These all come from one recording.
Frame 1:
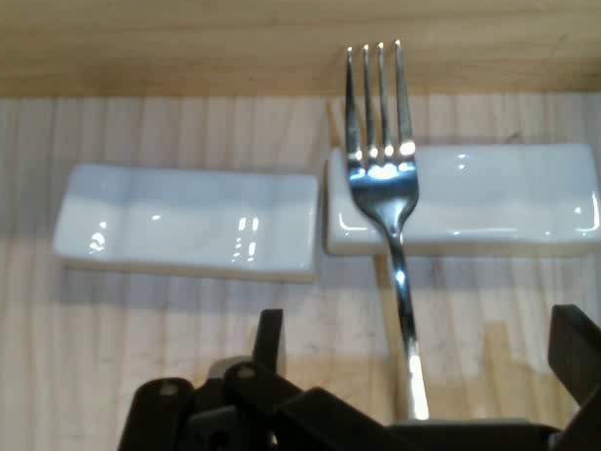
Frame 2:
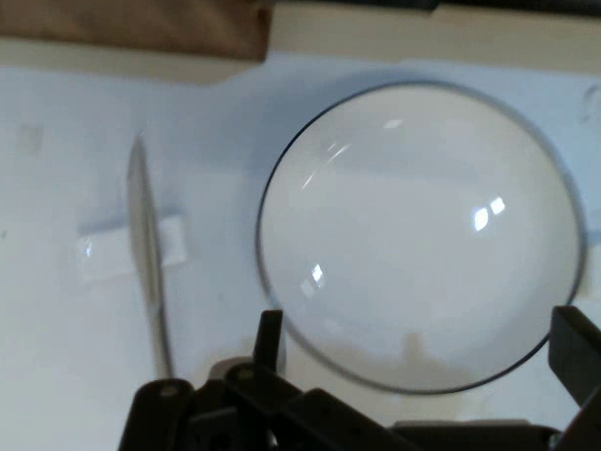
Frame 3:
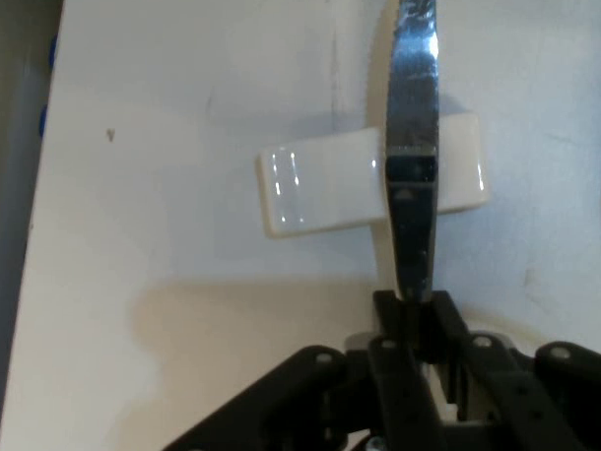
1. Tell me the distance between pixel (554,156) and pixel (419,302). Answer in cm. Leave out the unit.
7.5
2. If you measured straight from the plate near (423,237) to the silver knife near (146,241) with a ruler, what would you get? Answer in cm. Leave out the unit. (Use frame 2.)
17.8
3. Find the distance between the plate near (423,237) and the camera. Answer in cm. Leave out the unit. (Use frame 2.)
36.6
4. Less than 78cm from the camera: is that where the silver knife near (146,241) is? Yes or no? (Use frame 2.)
Yes.
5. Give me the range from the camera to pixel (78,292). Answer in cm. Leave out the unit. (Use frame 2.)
39.7
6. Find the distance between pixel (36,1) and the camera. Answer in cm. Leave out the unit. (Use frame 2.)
32.4
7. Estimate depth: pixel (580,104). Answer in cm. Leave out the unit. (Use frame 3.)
20.1
